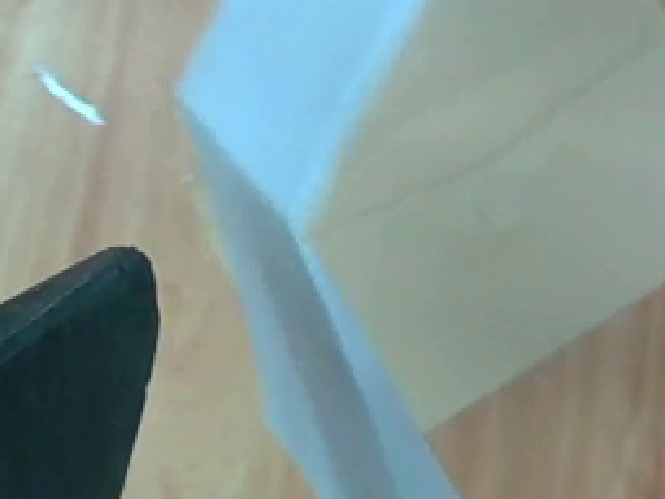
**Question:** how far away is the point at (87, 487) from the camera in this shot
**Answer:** 13.0 cm

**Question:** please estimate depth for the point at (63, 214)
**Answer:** 44.2 cm

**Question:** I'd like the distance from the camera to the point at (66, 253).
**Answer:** 44.1 cm

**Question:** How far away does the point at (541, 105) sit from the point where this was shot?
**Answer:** 46.4 cm

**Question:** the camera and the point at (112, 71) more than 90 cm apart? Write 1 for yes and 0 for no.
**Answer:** 0

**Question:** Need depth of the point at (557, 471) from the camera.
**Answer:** 45.5 cm

